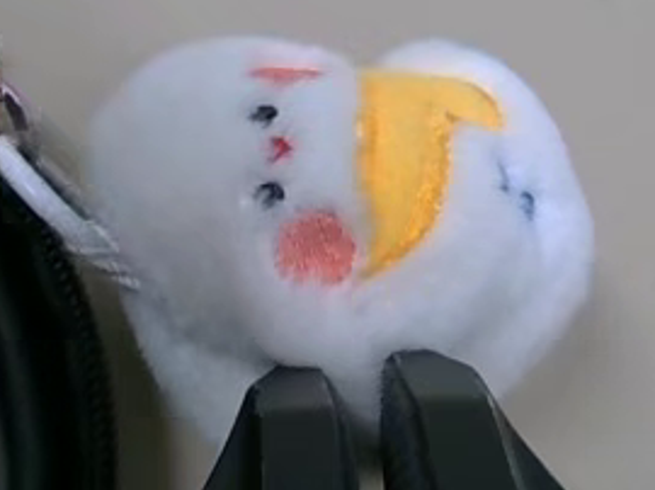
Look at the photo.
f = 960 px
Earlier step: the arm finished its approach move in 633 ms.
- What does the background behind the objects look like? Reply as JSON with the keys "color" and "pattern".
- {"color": "greyish beige", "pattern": "plain"}
- does the camera sit more than 22 cm from the surface at (156, 343)
(Y/N)
- N
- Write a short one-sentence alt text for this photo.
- A small white plush charm with a stitched face and a yellow patch lies in front of two dark gripper jaws.
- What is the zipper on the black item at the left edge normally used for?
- It is used to open and close the item so that its contents stay inside.
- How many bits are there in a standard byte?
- Eight bits
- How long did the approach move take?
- 633 ms
- If I'm looking through this camera, how far away is the white plush charm located at (335, 219) in cm?
- about 9.6 cm
